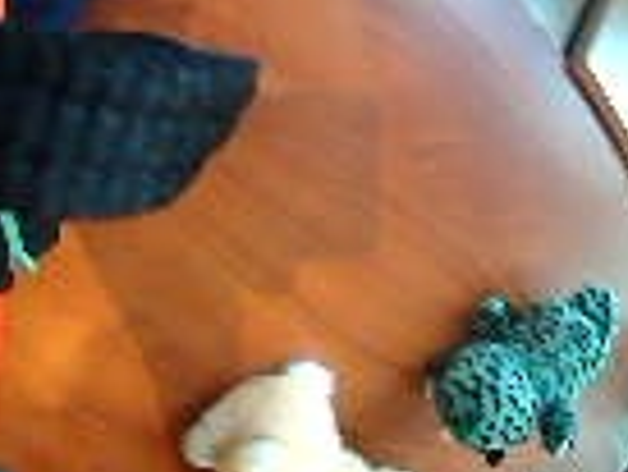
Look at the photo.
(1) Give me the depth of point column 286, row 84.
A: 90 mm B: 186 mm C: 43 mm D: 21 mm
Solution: B: 186 mm
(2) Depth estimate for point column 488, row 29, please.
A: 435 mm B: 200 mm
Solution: B: 200 mm
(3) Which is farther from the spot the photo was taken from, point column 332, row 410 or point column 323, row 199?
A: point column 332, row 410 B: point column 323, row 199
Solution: A: point column 332, row 410
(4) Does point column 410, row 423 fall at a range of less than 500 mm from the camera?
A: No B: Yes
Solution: B: Yes
